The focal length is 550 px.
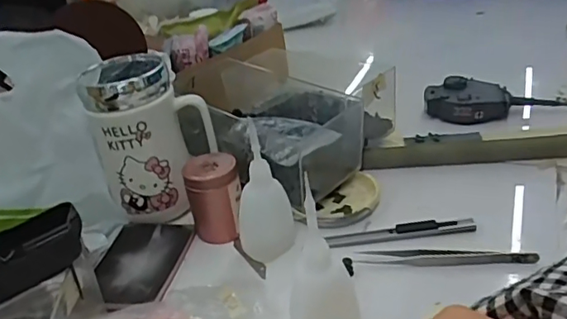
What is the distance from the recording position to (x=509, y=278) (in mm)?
399

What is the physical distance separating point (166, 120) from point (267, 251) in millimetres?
143

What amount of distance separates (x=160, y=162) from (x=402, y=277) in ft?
0.723

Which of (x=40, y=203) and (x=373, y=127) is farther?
(x=373, y=127)

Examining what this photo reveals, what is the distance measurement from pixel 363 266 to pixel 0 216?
30.6cm

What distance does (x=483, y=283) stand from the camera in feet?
1.320

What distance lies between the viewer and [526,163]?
1.684ft

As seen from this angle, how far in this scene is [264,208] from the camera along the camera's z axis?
426 mm

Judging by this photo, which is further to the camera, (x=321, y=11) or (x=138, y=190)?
(x=321, y=11)

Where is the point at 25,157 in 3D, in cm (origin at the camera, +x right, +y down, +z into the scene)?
(-23.2, -0.2, 49.7)

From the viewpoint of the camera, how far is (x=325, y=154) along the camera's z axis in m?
0.500

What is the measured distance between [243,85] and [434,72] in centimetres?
65.9

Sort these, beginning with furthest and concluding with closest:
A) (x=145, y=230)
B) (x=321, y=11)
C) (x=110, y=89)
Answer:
1. (x=321, y=11)
2. (x=145, y=230)
3. (x=110, y=89)

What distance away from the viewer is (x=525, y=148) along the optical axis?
507 mm

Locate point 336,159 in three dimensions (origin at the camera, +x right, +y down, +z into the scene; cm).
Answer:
(4.9, 0.0, 51.2)

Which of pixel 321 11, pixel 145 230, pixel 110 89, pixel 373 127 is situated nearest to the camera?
pixel 110 89

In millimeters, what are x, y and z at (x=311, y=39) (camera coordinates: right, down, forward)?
(48, -210, 967)

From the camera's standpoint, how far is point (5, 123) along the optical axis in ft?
1.568

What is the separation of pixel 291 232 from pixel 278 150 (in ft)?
0.275

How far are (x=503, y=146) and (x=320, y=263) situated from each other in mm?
271

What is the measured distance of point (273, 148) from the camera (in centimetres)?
49.1

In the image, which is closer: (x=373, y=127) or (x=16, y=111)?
(x=16, y=111)

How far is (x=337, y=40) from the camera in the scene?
1030 mm
